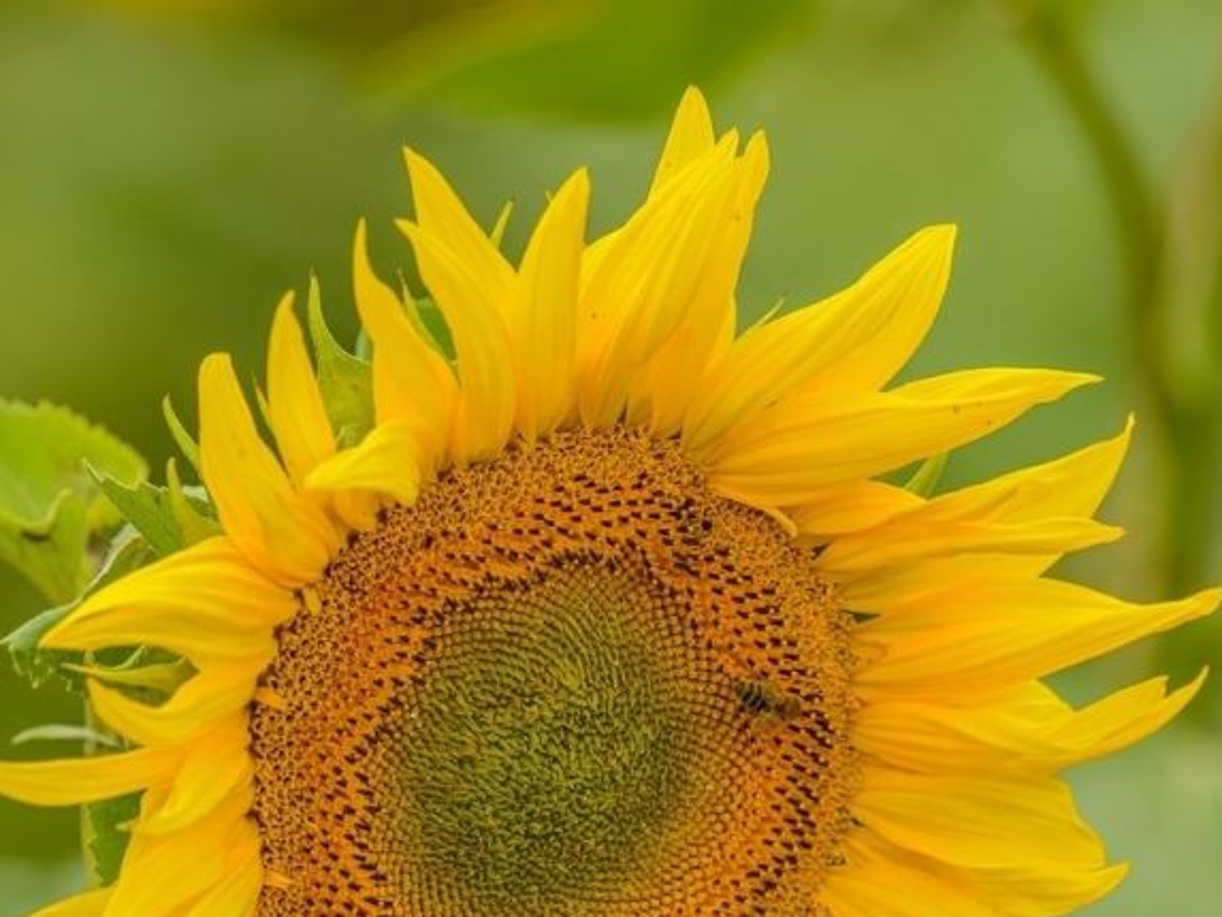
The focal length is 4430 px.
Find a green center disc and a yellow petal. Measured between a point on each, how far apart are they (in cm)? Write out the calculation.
Green center disc: at (540, 755), depth ≈ 60.2 cm
Yellow petal: at (869, 431), depth ≈ 57.4 cm
Offset in the image plane ≈ 5.9 cm
Depth offset = 60.2 - 57.4 = 2.8 cm
Distance = sqrt(offset in the image plane^2 + depth offset^2) = sqrt(5.9^2 + 2.8^2) = 6.5 cm
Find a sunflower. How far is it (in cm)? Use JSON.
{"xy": [583, 785], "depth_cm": 60.5}
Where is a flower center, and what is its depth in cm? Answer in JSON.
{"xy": [553, 775], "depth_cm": 60.4}
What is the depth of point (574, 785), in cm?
60.5
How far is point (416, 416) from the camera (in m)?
0.56
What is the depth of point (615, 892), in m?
0.61
